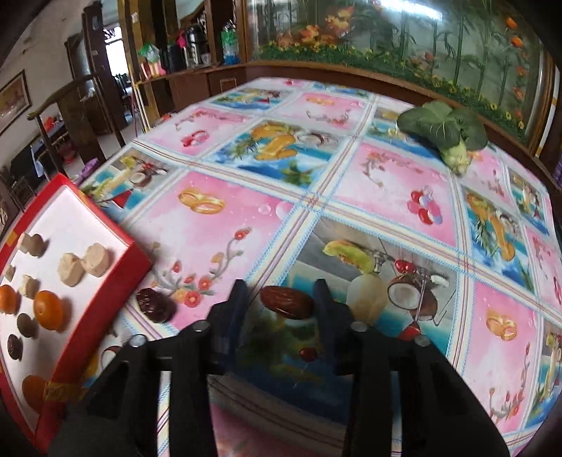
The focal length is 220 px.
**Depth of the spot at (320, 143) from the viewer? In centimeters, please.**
The distance between the lens and the spot at (320, 143) is 22.8 centimeters.

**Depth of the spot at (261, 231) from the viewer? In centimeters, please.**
The distance between the lens and the spot at (261, 231) is 15.1 centimeters.

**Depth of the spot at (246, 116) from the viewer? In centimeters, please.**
The distance between the lens and the spot at (246, 116) is 28.9 centimeters.

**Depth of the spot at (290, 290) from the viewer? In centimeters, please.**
The distance between the lens and the spot at (290, 290) is 11.3 centimeters.

